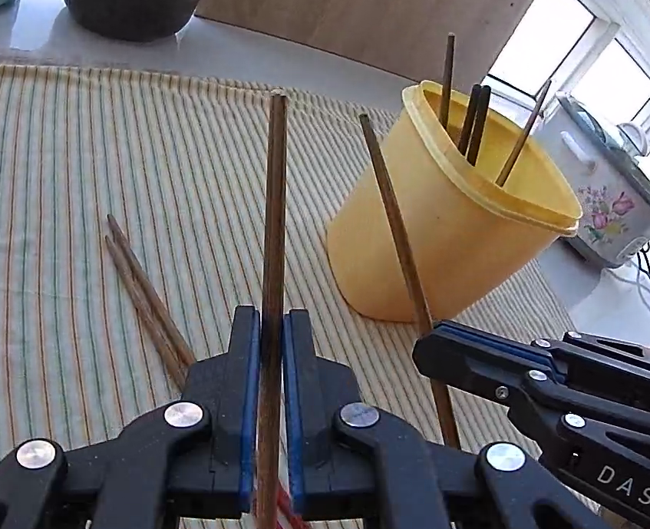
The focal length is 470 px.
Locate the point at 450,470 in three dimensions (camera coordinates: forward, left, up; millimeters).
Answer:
(77, -23, -37)

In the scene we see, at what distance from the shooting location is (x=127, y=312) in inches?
9.71

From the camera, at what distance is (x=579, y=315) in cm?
54.1

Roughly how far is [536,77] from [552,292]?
0.754 meters

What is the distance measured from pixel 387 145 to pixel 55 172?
0.221 meters

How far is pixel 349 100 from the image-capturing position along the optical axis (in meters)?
0.562

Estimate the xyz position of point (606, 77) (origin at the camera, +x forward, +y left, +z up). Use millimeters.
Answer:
(1152, -860, 514)

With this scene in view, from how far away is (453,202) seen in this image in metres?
0.252

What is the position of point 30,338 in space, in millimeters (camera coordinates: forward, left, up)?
(205, 147, -42)

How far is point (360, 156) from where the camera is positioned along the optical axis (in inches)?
18.71

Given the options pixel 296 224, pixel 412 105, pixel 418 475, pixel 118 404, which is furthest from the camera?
pixel 296 224

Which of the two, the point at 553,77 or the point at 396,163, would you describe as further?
the point at 553,77

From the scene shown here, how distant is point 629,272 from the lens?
2.537ft

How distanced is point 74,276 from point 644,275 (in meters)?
0.997

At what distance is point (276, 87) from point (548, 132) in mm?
402

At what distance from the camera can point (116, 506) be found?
58 millimetres

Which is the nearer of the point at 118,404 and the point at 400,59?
the point at 118,404

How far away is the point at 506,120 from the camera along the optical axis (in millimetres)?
342

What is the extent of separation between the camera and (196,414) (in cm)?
8.1

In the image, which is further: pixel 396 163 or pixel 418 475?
pixel 396 163

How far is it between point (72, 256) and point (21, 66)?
7.26 inches

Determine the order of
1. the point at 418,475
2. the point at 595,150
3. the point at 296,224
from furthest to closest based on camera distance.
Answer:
the point at 595,150 → the point at 296,224 → the point at 418,475

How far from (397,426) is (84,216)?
9.87 inches
